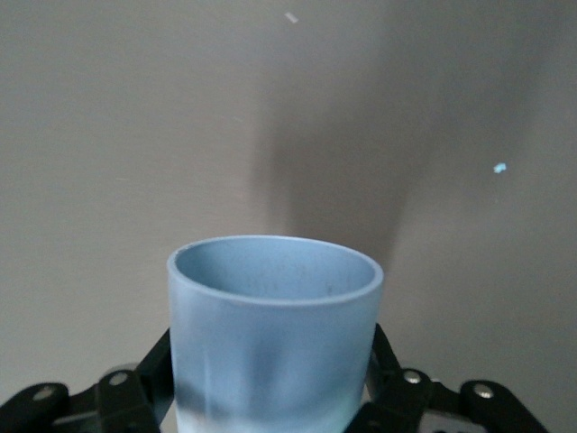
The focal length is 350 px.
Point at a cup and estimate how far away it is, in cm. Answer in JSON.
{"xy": [273, 313], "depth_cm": 9.9}
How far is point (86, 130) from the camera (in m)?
0.213
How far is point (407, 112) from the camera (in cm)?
20.7
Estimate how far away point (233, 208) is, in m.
0.224
